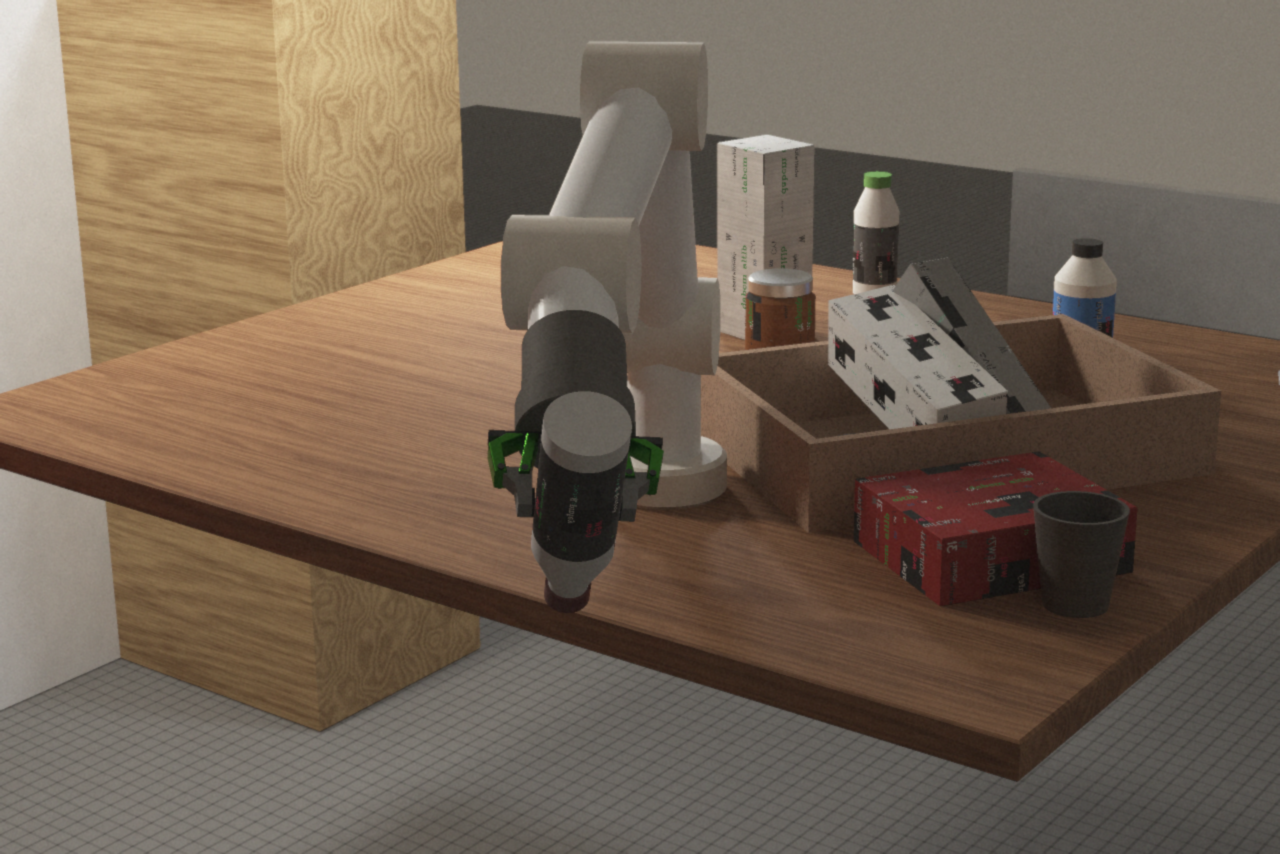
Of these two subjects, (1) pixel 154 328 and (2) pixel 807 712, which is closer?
(2) pixel 807 712

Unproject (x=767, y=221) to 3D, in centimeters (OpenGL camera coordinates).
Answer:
(13.0, 20.9, -214.9)

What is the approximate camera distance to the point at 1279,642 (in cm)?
339.4

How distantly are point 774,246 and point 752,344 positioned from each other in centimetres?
16.4

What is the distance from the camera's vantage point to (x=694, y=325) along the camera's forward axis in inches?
66.83

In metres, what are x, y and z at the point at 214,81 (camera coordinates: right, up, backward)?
(-0.583, 0.474, -2.890)

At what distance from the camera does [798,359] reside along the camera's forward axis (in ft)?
6.309

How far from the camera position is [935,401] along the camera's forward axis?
5.647 ft

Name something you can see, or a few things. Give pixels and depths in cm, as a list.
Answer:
- box [761,216]: 214.7 cm
- cup [1078,550]: 150.0 cm

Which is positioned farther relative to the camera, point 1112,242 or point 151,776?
point 1112,242

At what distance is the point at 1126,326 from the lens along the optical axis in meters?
2.245

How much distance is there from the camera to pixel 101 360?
3.204 meters

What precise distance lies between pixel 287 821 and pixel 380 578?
51.59 inches

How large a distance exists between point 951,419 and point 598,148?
40.8 centimetres

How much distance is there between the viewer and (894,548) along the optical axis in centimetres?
160.2

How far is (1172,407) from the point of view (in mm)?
1772

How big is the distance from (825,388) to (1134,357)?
0.279 meters
